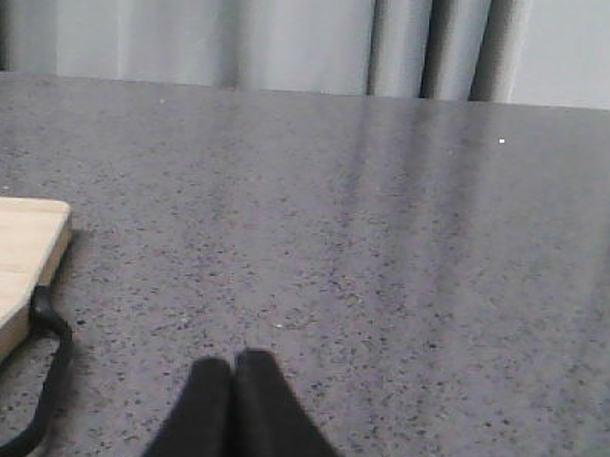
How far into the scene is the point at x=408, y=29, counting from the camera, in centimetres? It's roughly 68.7 cm from the lens.
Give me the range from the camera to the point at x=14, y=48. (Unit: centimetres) Roughly 67.7 cm.
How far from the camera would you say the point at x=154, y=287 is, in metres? The camera is 0.342 m from the point at x=154, y=287.
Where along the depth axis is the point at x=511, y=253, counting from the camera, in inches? That's 16.6 in.
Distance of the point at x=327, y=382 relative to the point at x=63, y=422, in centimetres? ~10.0 cm
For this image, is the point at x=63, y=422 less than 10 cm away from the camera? No.
